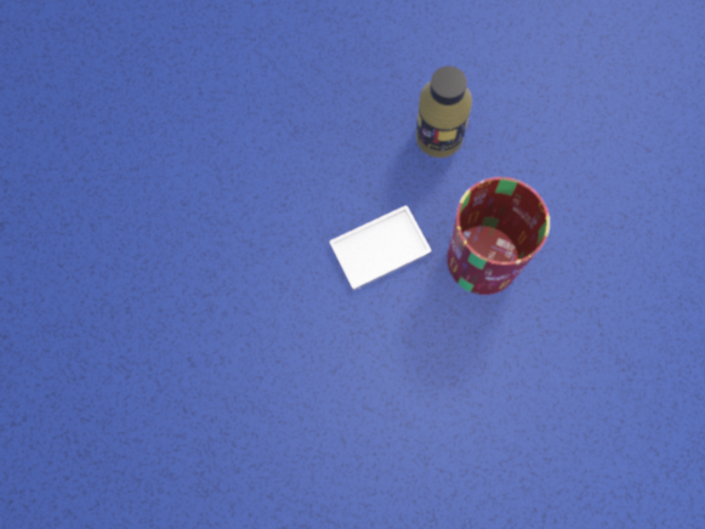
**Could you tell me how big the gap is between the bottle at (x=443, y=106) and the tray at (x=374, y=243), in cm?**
6.0

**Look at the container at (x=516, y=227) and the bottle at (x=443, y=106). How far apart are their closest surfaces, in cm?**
7.3

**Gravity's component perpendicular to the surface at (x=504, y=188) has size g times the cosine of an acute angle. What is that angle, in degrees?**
89

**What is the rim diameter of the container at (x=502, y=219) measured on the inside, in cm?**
6.7

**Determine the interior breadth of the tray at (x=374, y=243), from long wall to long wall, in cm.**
4.5

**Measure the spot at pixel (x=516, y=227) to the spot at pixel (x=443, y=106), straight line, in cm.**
12.3

